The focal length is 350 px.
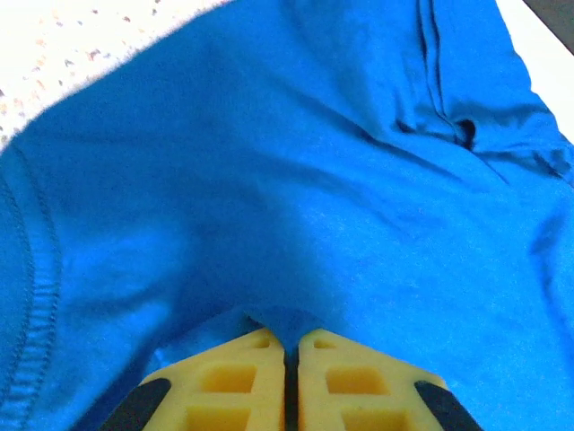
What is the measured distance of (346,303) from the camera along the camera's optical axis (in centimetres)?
16.8

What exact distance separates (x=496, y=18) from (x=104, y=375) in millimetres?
258

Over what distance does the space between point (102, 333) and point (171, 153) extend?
0.232 feet

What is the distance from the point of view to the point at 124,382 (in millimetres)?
129

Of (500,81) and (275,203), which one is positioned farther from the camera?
(500,81)

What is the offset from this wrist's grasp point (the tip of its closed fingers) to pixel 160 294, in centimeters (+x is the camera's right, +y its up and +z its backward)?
(-5.0, 0.4, -4.2)

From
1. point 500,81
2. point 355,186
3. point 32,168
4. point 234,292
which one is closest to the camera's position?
point 32,168

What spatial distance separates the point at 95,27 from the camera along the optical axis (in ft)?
0.405

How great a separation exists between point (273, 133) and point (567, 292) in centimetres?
22.2

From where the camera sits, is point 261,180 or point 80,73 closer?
point 80,73

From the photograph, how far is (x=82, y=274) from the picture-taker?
124 mm

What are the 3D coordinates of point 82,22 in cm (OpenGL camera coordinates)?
(-7.2, 6.8, -12.2)

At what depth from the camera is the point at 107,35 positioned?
125 millimetres

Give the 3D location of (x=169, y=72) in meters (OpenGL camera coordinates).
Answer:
(-0.045, 0.055, -0.134)

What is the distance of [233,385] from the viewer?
2.85 inches

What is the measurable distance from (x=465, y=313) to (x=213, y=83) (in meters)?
0.185

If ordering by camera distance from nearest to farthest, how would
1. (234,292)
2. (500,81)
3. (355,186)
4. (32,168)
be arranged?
1. (32,168)
2. (234,292)
3. (355,186)
4. (500,81)

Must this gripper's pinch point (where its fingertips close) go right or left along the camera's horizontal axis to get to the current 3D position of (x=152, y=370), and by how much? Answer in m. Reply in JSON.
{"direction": "left", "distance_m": 0.052}

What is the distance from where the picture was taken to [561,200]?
0.690 feet

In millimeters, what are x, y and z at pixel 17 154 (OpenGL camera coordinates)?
(-90, 20, -115)

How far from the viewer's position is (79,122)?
12.2 cm

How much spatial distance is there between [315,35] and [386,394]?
15.0cm

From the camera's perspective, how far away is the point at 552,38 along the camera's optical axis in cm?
23.0

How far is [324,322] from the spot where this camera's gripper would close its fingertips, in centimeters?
7.5

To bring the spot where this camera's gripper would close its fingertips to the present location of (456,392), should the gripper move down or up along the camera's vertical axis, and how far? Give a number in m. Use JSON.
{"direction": "down", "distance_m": 0.069}

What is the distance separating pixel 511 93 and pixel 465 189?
0.060 metres

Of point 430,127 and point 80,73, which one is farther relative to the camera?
point 430,127
